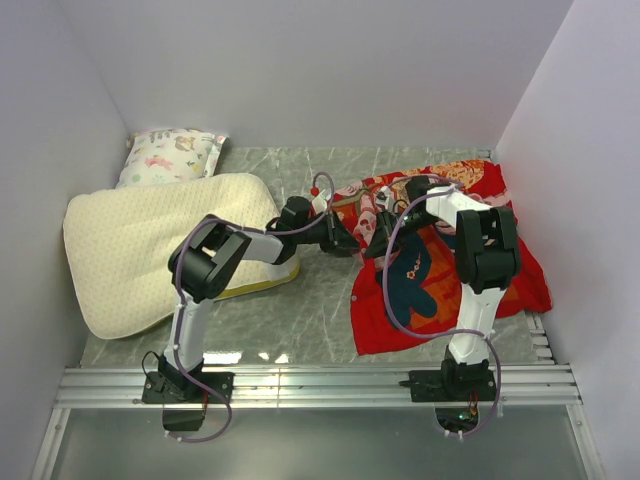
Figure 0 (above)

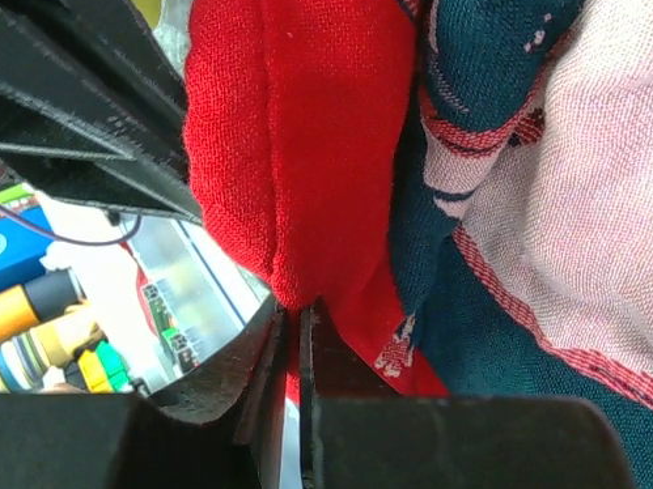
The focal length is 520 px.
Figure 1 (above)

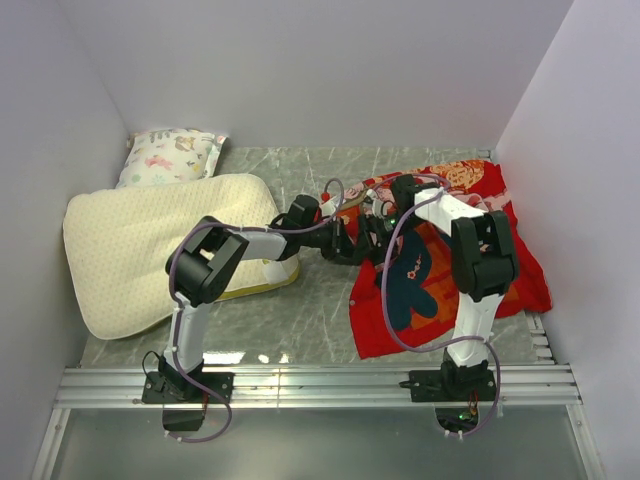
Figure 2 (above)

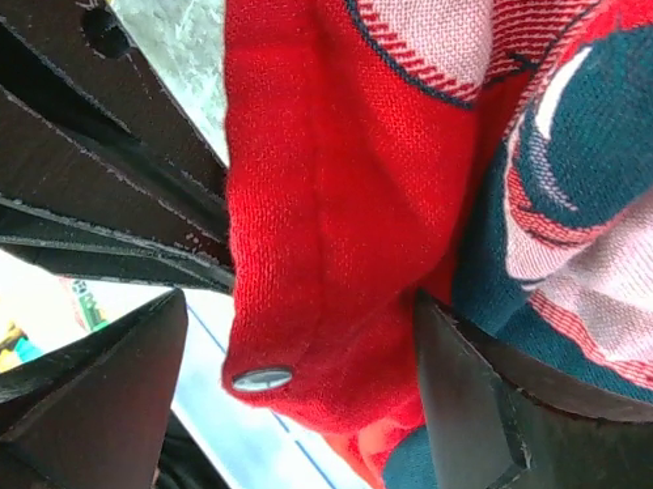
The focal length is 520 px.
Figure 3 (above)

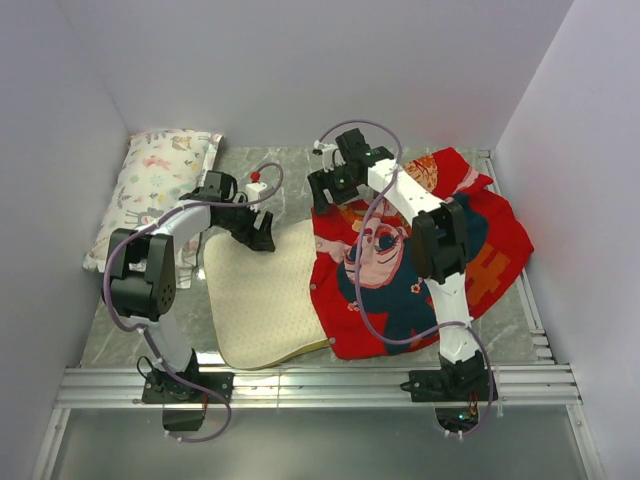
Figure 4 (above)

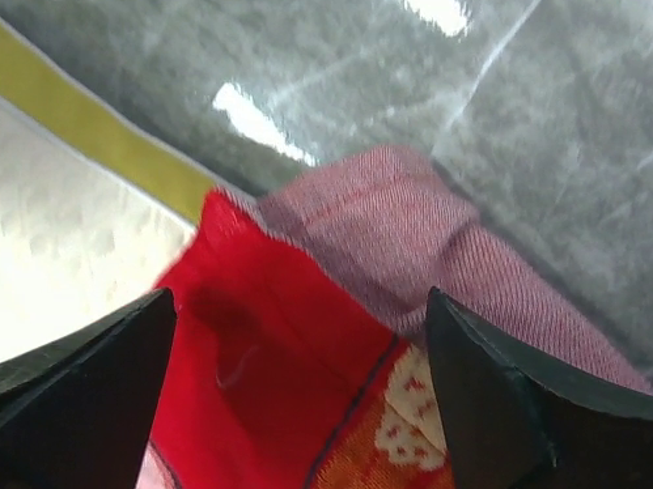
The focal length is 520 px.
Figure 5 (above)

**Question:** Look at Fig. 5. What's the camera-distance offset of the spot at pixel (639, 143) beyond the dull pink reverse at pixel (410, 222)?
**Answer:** 2.6 centimeters

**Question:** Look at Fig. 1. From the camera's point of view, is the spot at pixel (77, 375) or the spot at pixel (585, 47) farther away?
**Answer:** the spot at pixel (77, 375)

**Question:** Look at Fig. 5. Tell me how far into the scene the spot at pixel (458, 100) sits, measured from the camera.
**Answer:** 19.0 centimeters

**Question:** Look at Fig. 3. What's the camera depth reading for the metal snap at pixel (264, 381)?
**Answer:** 11.7 centimeters

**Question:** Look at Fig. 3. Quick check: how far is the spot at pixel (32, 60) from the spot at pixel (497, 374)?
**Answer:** 9.4 centimeters

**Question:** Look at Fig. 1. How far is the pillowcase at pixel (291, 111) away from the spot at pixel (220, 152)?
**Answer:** 1.7 centimeters

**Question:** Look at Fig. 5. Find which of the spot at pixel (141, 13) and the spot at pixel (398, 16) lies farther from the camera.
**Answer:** the spot at pixel (141, 13)

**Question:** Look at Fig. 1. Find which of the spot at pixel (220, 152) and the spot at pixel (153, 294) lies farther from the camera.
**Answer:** the spot at pixel (153, 294)

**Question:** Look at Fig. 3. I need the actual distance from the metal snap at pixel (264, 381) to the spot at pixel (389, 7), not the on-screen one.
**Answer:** 8.3 centimeters

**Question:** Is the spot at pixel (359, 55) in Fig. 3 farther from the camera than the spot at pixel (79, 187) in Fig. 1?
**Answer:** no

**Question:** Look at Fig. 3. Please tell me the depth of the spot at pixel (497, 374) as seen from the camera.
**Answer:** 8.7 centimeters

